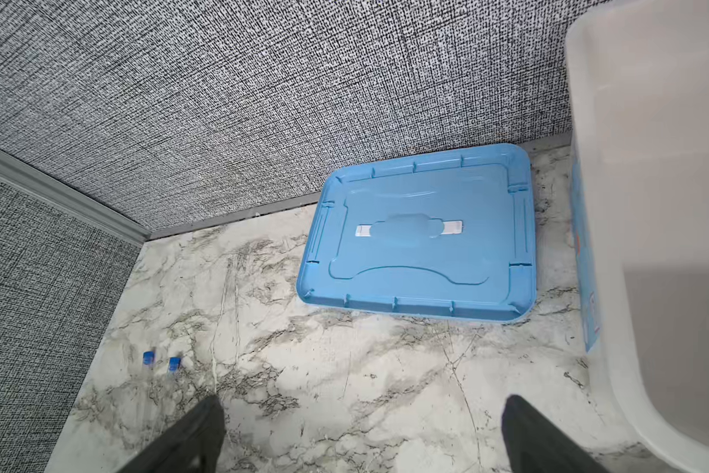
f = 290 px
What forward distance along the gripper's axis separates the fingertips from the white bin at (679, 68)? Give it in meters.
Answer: Approximately 0.245 meters.
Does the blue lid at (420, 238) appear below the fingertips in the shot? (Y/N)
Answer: N.
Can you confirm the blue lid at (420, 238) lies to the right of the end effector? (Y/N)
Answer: Y
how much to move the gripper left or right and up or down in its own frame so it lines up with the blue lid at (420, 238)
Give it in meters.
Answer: To center the blue lid at (420, 238) on the tool axis, the gripper moves 0.086 meters right and 0.091 meters down.
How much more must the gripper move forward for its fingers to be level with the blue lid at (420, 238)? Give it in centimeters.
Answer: 31.7 centimeters in the pointing direction.
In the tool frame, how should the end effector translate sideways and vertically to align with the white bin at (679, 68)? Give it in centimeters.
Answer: It's 29.7 centimeters right and 10.5 centimeters up in the gripper's frame.
